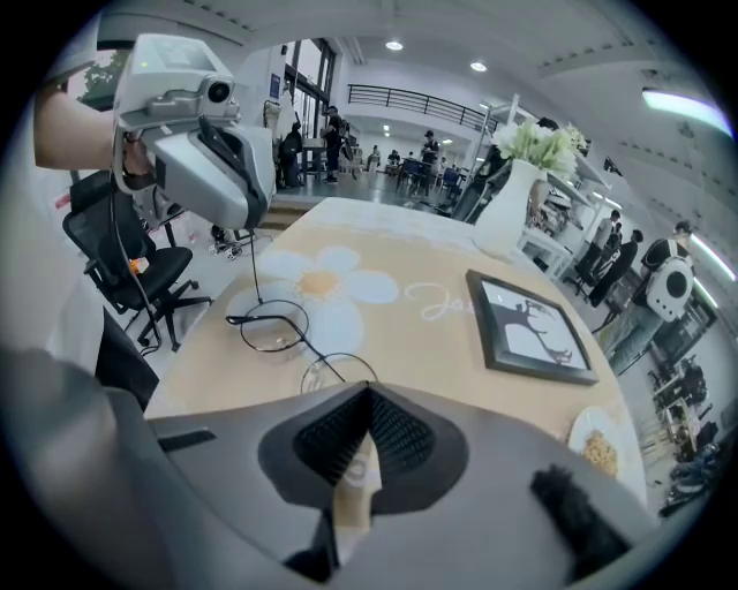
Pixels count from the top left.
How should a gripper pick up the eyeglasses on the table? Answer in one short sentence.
Grip them gently by the frame, without squeezing or scratching the lenses.
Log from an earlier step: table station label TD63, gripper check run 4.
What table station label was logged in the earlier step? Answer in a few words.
Station label TD63
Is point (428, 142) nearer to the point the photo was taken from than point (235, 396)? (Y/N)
N
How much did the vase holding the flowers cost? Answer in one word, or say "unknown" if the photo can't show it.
Unknown
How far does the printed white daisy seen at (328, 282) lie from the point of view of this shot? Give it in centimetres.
about 19.2 cm
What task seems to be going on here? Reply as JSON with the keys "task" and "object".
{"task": "picking up or placing an item on the table with a gripper", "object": "eyeglasses"}
